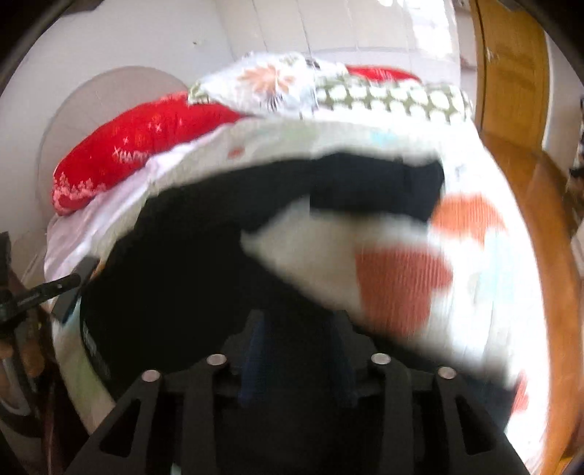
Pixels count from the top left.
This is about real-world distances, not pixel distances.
The distance of the point at x=111, y=327 from the point at x=460, y=349 is about 35.1 centimeters.
Of the pair the point at x=460, y=349 and the point at x=190, y=151, the one farther out is the point at x=190, y=151.
Measured from the camera, the point at x=348, y=270 is 19.5 centimeters away.
Relative to the point at x=176, y=265, the point at x=145, y=95 is further back by 84.2 centimeters.
The estimated depth of the point at x=346, y=339 from the camera is 9.1 centimeters.
The z-distance from the camera to the point at x=111, y=327 is 19.3 centimeters.
Between the point at x=176, y=265 and the point at x=348, y=270, the distance is 18.9 centimeters.
